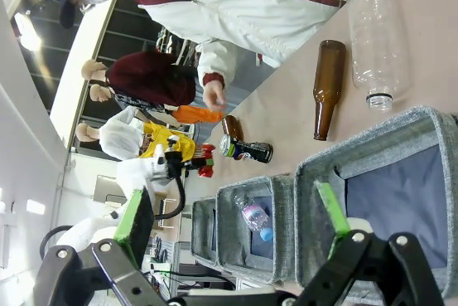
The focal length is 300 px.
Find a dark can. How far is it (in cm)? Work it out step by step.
Location: (233, 148)
Endpoints: (219, 145), (271, 155)
Size in the image = √((271 − 219)² + (155 − 145)²) = 53 px
Physical size ≈ 13.9 cm
Depth = focal length × physical size ÷ size in the image = 300 × 13.9 ÷ 53 = 78.7 cm
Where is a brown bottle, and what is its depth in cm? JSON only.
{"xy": [332, 51], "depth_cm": 54.7}
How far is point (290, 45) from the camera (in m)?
0.802
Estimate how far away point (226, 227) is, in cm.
78.3
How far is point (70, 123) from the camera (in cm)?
508.7
